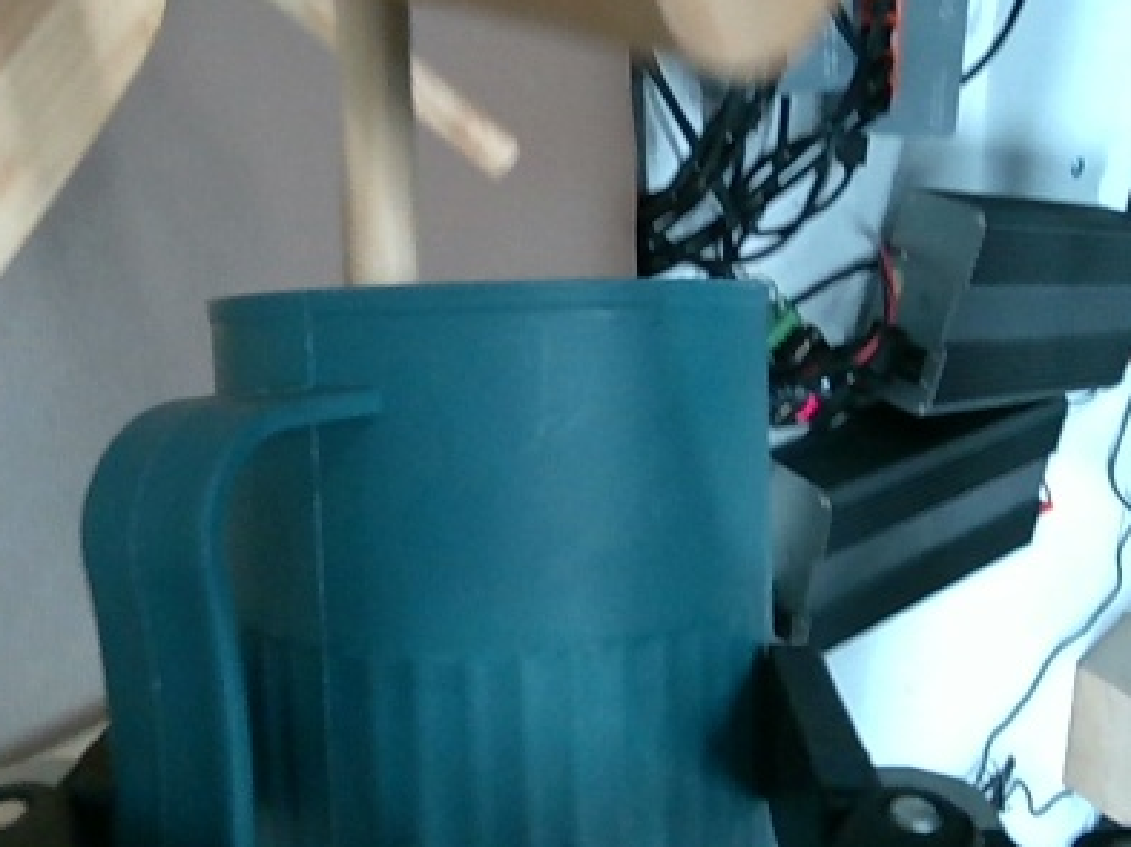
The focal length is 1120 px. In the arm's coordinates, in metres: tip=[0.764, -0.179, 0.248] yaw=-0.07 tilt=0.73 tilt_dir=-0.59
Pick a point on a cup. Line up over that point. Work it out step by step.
Cup: pixel (500, 610)
Spot straight below the gripper: (35, 250)
Gap right in the image ≈ -0.015 m, after correcting for the viewing angle (in raw pixels, the point is right of the landing spot)
Gap up in the image ≈ 0.046 m, after correcting for the viewing angle (in raw pixels, the point is below the landing spot)
Image right, in the arm's axes = (cos(yaw), sin(yaw)) = (cos(-0.07), sin(-0.07)) = (0.998, -0.070)
Image up, in the arm's axes = (-sin(yaw), cos(yaw)) = (0.070, 0.998)
Move = gap right × image right + gap up × image up = -0.015 × (0.998, -0.070) + 0.046 × (0.070, 0.998) = (-0.012, 0.047) m
New position = tip + move = (0.764, -0.179) + (-0.012, 0.047) = (0.752, -0.132) m
Distance to move = √((-0.012)² + 0.047²) = 0.049 m
Lined up before the move (within 0.02 m)? 0.049 ≥ 0.02, so no
